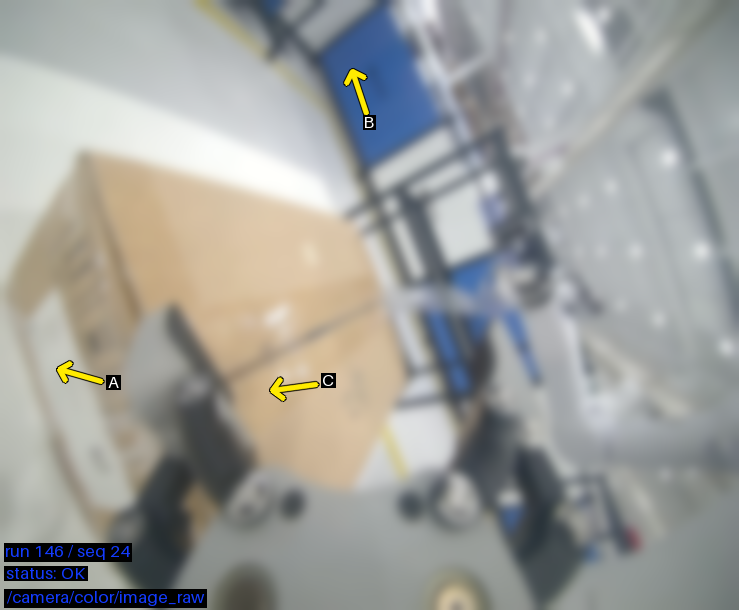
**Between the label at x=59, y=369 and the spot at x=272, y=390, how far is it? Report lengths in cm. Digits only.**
12

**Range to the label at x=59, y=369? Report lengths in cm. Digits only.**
15

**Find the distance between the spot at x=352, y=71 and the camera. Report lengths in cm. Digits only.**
304

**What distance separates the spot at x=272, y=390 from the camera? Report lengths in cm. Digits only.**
17

